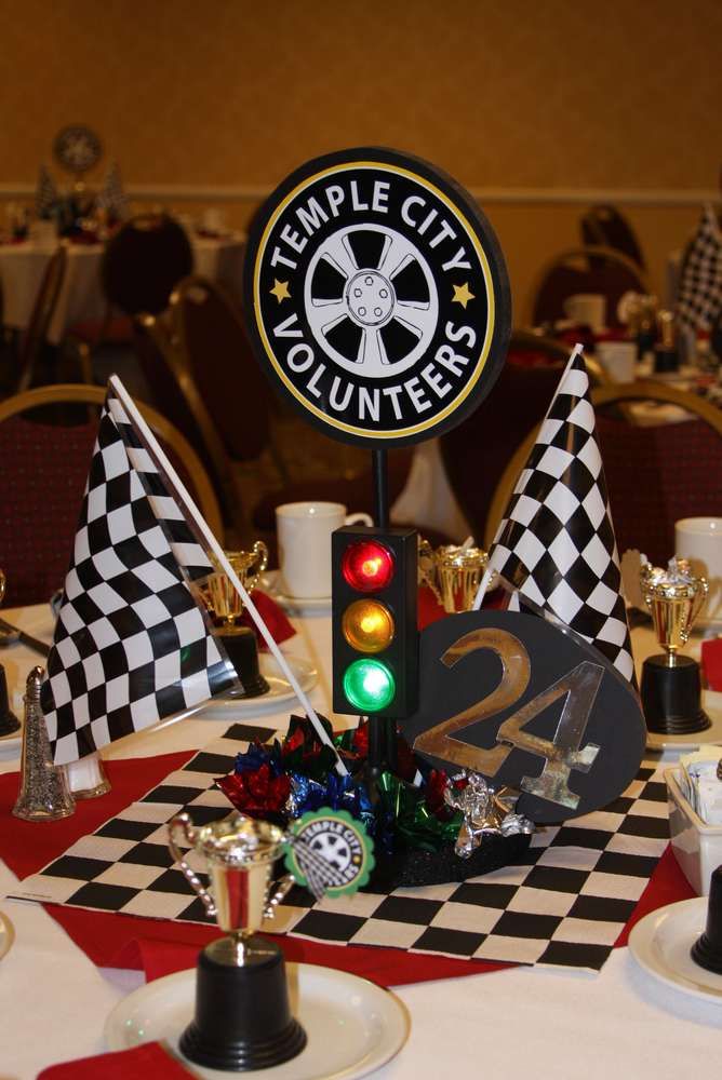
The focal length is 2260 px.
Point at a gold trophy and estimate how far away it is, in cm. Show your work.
Pixel: (238, 956)
Endpoints: (229, 818), (246, 1068)
Apparent size = √((246 - 229)² + (1068 - 818)²) = 251 px
Physical size ≈ 13.6 cm
Distance from the camera = focal length × physical size / apparent size = 2260 × 13.6 / 251 = 122.5 cm
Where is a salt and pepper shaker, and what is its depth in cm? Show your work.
Pixel: (40, 765)
Endpoints: (32, 669), (45, 820)
Apparent size = √((45 - 32)² + (820 - 669)²) = 152 px
Physical size ≈ 10.5 cm
Distance from the camera = focal length × physical size / apparent size = 2260 × 10.5 / 152 = 156.1 cm
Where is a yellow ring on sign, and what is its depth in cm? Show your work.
Pixel: (486, 282)
Endpoints: (337, 165), (411, 433)
Apparent size = √((411 - 337)² + (433 - 165)²) = 278 px
Physical size ≈ 17.6 cm
Distance from the camera = focal length × physical size / apparent size = 2260 × 17.6 / 278 = 143.1 cm
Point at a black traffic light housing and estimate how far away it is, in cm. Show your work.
Pixel: (397, 609)
Endpoints: (375, 527), (382, 715)
Apparent size = √((382 - 375)² + (715 - 527)²) = 188 px
Physical size ≈ 11.9 cm
Distance from the camera = focal length × physical size / apparent size = 2260 × 11.9 / 188 = 143.1 cm
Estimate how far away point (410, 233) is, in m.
1.39
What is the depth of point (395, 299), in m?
1.41
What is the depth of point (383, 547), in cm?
141.4
